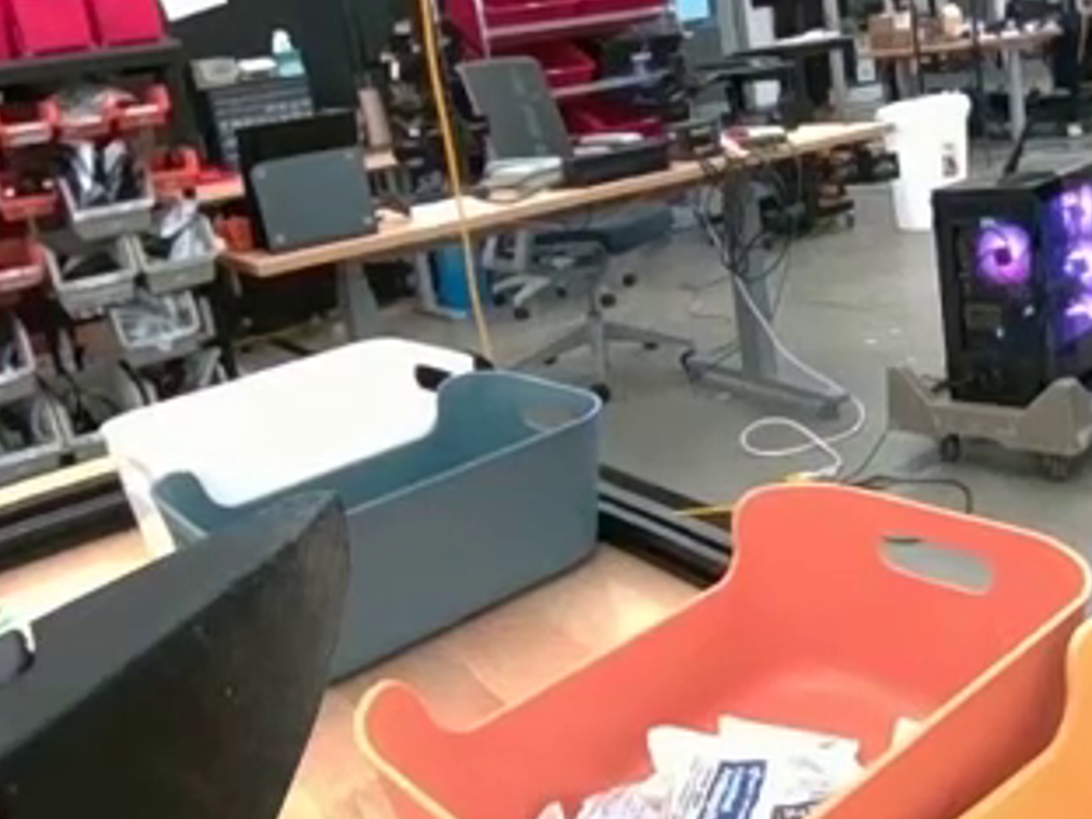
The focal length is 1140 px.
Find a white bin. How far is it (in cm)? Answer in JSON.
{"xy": [302, 418], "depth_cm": 69.5}
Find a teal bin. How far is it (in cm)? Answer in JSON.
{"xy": [474, 502], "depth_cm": 52.3}
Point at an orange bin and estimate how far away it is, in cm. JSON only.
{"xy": [838, 645], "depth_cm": 43.6}
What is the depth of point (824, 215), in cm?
478.0
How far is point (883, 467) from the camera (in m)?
2.584
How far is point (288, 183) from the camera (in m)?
2.142
